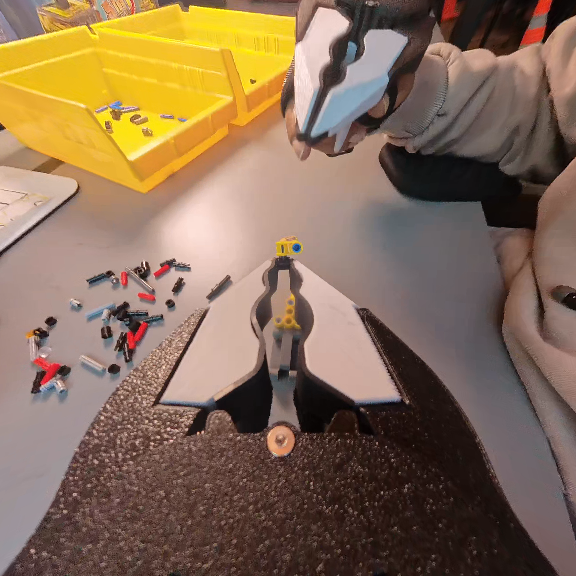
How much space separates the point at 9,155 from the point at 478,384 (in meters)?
0.66

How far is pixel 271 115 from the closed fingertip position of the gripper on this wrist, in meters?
0.42

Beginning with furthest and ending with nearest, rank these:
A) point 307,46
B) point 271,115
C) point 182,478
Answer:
point 271,115 > point 307,46 > point 182,478

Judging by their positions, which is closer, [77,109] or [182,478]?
[182,478]

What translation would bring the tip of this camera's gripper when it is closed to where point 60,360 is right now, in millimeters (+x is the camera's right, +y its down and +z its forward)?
(-185, 73, 43)

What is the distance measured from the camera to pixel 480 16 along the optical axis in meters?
0.78

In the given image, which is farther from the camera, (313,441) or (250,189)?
(250,189)

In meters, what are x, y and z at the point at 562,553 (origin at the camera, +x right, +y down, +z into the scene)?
(0.153, 0.147, 0.134)

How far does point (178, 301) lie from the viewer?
0.746ft

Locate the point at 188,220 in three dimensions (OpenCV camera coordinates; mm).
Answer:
(-119, -82, 290)

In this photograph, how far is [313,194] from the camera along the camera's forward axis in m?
0.32

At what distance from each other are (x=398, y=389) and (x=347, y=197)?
0.29 metres

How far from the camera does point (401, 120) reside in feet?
0.83

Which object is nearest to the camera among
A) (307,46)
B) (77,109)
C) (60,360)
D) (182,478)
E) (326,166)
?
(182,478)

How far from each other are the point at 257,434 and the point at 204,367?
0.03m

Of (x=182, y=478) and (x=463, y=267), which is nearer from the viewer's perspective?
(x=182, y=478)

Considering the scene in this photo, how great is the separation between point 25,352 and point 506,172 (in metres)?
0.54

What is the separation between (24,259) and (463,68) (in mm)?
481

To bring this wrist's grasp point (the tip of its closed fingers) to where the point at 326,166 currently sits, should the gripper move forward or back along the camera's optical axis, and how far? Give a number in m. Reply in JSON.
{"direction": "forward", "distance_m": 0.200}

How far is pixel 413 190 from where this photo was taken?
0.985ft

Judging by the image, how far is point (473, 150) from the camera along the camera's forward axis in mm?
282

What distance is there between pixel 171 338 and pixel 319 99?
0.479 feet

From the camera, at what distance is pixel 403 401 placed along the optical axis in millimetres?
64

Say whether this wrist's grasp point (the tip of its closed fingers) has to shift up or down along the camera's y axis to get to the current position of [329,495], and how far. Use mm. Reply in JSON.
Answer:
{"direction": "down", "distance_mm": 53}

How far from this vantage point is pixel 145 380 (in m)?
0.07

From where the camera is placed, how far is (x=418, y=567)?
37 mm

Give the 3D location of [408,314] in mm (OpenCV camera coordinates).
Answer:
(109, 24, 219)
